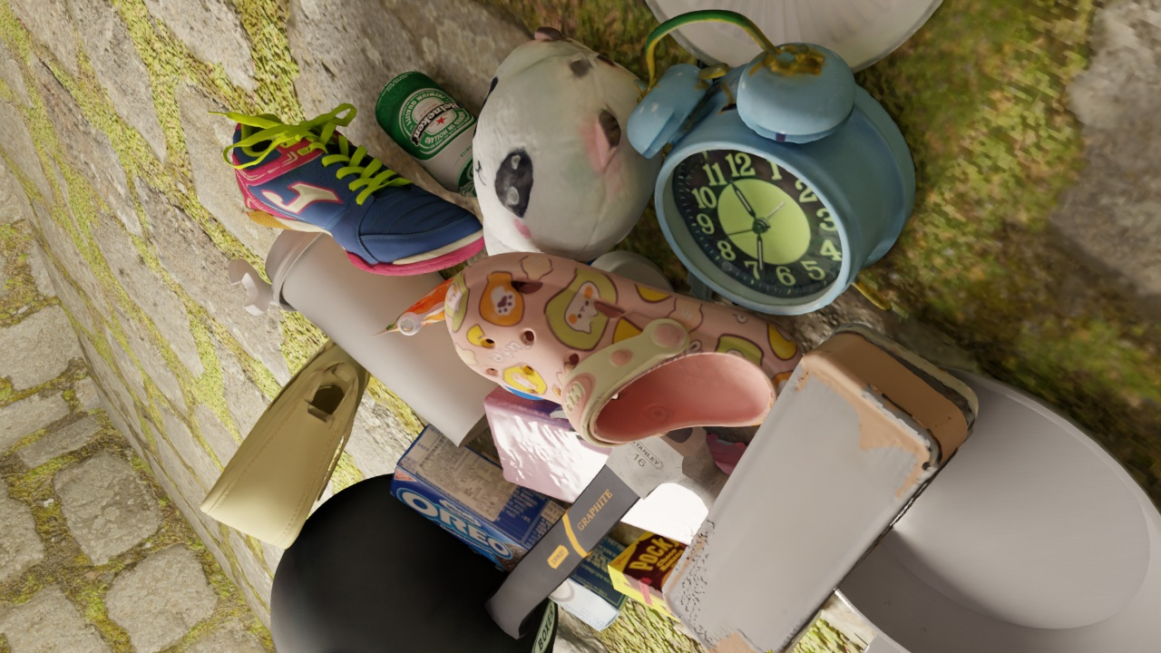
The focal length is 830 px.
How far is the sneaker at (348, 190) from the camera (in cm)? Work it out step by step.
Edge pixels: (213, 113), (481, 230)
Real span across the view ~ 20.3 cm
Span in pixels = sqrt((481 - 213)**2 + (230 - 113)**2) = 292 px
Distance from the camera = focal length * real span / span in pixels = 830 * 20.3 / 292 = 57.7 cm
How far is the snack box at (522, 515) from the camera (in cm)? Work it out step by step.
Edge pixels: (404, 452), (626, 598)
Real span across the view ~ 23.0 cm
Span in pixels = sqrt((626 - 404)**2 + (598 - 452)**2) = 266 px
Distance from the camera = focal length * real span / span in pixels = 830 * 23.0 / 266 = 71.8 cm
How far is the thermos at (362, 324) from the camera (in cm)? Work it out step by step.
Edge pixels: (272, 246), (486, 421)
Real span across the view ~ 23.8 cm
Span in pixels = sqrt((486 - 272)**2 + (421 - 246)**2) = 276 px
Distance from the camera = focal length * real span / span in pixels = 830 * 23.8 / 276 = 71.6 cm
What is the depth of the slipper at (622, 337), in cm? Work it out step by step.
Edge pixels: (444, 309), (773, 406)
Real span across the view ~ 18.1 cm
Span in pixels = sqrt((773 - 444)**2 + (406 - 309)**2) = 343 px
Distance from the camera = focal length * real span / span in pixels = 830 * 18.1 / 343 = 43.8 cm
